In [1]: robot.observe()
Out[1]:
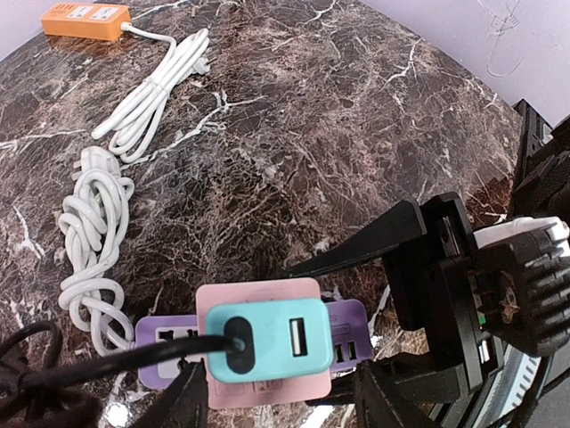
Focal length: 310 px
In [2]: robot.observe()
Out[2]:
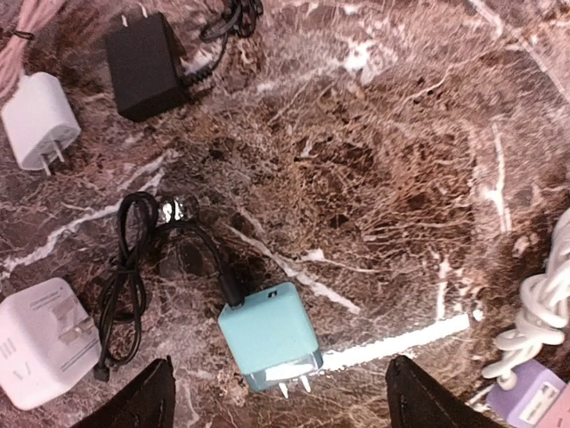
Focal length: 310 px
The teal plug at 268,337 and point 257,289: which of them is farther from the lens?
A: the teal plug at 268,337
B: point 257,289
B
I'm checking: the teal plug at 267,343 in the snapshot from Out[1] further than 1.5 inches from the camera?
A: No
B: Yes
B
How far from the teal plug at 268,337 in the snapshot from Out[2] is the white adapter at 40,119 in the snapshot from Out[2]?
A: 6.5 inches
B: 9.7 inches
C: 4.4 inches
A
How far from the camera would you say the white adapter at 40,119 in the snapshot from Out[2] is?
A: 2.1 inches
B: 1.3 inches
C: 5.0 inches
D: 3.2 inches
C
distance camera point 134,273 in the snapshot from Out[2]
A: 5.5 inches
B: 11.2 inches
A
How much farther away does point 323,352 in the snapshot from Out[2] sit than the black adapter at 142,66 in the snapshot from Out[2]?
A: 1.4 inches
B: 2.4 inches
A
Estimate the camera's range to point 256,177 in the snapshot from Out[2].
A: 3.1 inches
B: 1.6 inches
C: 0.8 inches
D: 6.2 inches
D
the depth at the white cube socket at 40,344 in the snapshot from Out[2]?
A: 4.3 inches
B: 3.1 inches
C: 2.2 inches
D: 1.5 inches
A
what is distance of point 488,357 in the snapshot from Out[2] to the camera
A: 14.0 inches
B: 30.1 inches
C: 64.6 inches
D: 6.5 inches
D
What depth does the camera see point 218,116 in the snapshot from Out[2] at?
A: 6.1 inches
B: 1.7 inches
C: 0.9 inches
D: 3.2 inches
A
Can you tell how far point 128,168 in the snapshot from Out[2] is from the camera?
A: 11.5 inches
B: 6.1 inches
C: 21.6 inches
B
